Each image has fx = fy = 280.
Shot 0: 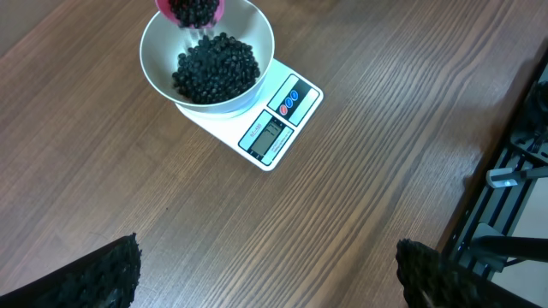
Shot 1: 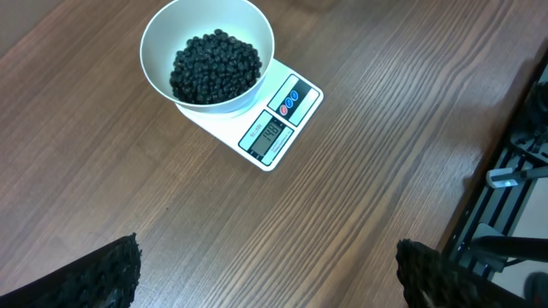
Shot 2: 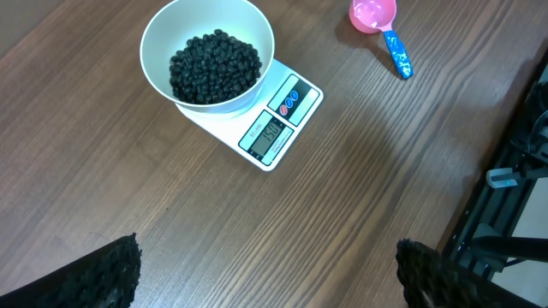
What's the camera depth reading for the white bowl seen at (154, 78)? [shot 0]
Approximately 343 millimetres.

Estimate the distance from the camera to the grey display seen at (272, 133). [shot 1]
Approximately 405 millimetres.

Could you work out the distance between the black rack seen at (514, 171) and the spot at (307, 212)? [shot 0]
That's roughly 308 millimetres.

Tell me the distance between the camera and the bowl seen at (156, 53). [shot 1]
It's about 368 millimetres away.

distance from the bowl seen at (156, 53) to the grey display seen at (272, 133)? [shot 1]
190 millimetres or so.

